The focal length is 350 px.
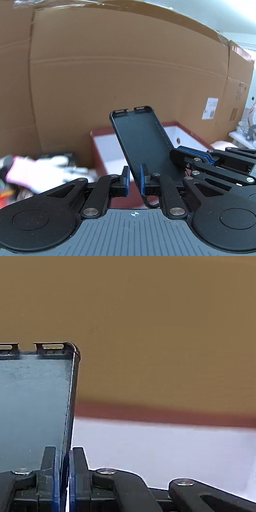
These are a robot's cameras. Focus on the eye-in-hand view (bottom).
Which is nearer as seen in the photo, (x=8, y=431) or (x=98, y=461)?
(x=8, y=431)

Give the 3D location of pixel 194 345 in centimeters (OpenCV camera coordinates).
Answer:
(7.4, -4.1, 39.0)

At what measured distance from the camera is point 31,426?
0.545 ft

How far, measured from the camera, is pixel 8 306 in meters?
0.377

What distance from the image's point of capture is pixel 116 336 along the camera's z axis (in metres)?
0.387

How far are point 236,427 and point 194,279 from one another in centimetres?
17.9

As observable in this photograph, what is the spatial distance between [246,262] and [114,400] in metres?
0.216

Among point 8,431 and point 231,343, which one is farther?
point 231,343

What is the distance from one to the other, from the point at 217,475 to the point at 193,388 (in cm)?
12.2

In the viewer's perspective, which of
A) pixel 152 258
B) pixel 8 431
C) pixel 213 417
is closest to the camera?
pixel 8 431

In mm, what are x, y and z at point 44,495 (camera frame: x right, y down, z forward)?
(-22, 30, 91)

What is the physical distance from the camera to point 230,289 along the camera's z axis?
369mm

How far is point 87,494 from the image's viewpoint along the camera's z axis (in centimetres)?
9.6

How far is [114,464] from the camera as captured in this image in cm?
42.9

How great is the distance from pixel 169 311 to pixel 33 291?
0.492 ft

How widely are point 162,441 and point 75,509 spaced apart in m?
0.332

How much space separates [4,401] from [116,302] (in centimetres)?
22.7

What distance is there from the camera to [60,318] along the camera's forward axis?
1.249ft

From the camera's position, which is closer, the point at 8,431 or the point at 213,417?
the point at 8,431

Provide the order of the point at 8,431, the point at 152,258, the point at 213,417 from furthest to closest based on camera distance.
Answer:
the point at 213,417 → the point at 152,258 → the point at 8,431

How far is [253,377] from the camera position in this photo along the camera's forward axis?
402 mm

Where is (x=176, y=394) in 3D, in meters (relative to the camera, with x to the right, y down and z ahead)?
(0.056, 0.012, 0.409)

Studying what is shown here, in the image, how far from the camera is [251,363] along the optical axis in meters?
0.396
